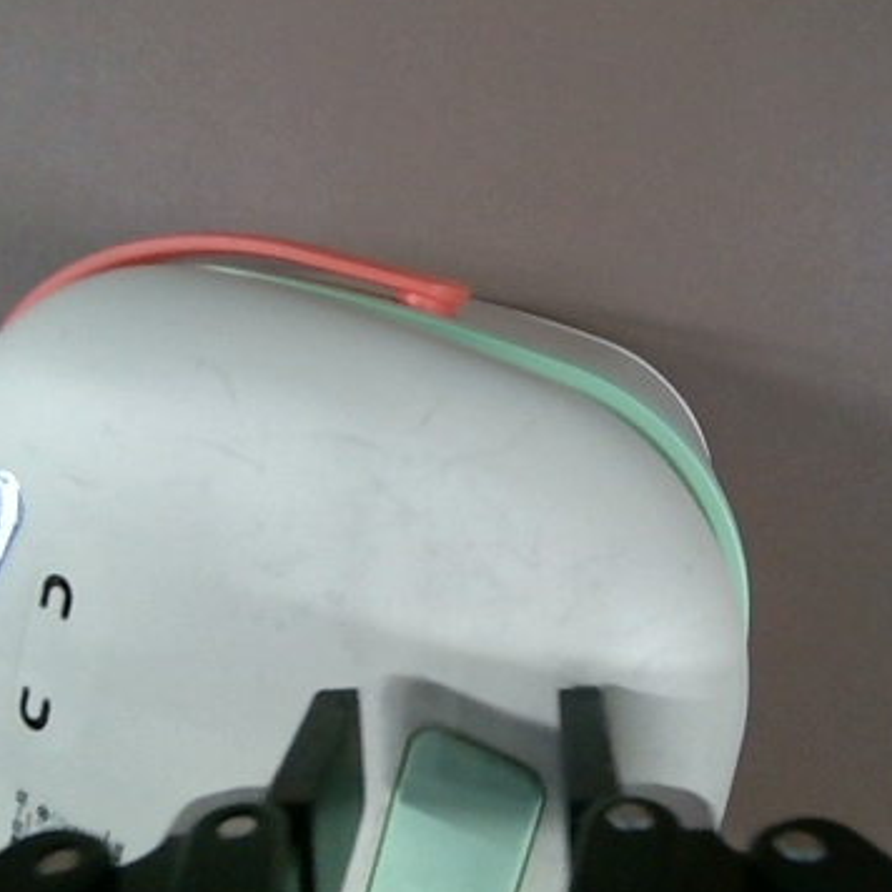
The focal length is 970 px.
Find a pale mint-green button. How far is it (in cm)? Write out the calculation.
Pixel: (457, 850)
Edges: (381, 839), (523, 881)
Apparent size = sqrt((523 - 381)^2 + (881 - 839)^2) = 148 px
True size ≈ 2.9 cm
Depth = focal length * true size / apparent size = 970 * 2.9 / 148 = 19.0 cm
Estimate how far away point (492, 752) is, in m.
0.189
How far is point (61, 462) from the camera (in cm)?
19.3
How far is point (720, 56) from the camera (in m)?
0.339
